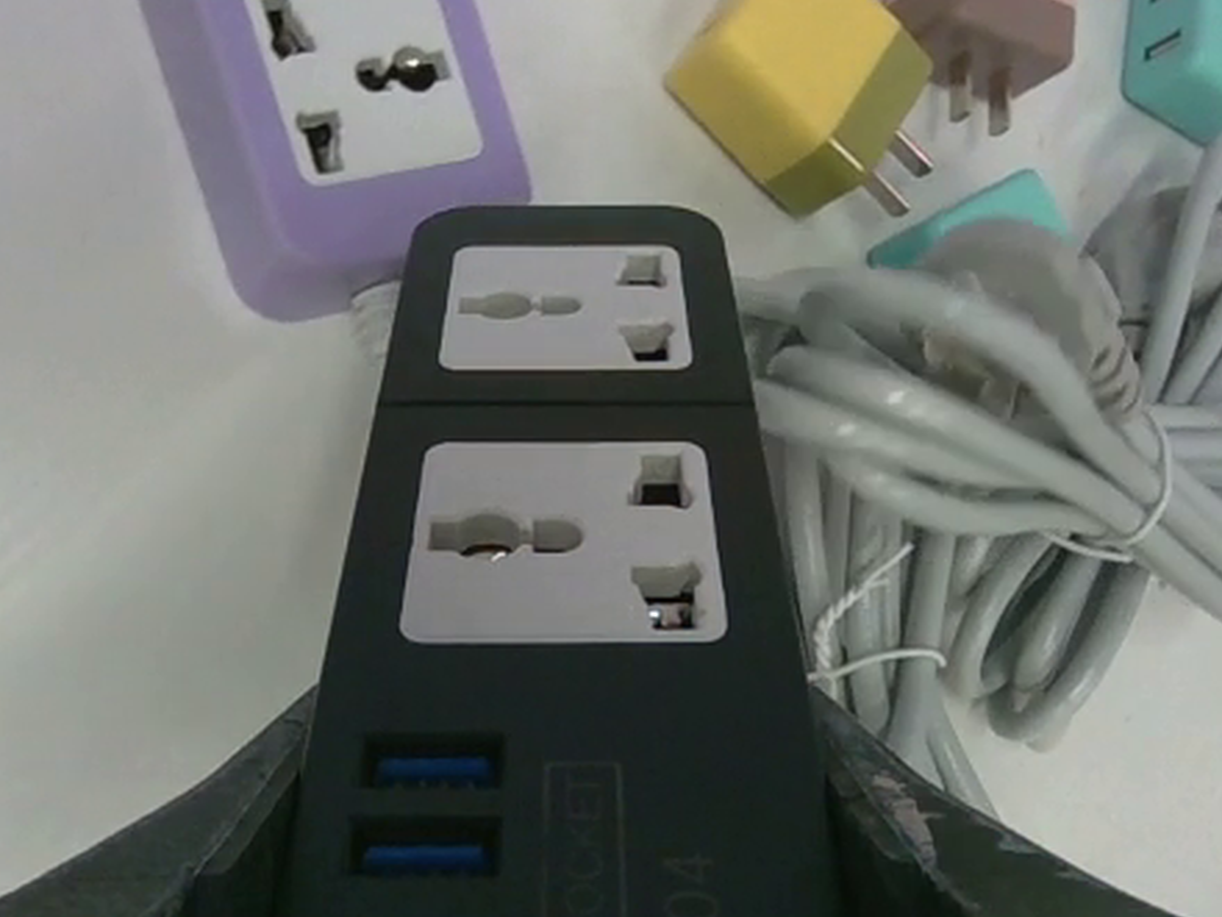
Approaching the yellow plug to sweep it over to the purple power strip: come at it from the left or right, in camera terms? Right.
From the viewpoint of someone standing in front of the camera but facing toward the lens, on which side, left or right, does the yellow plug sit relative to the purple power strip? Left.
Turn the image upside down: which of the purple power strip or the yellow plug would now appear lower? The yellow plug.
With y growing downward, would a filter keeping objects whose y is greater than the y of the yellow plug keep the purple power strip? Yes.
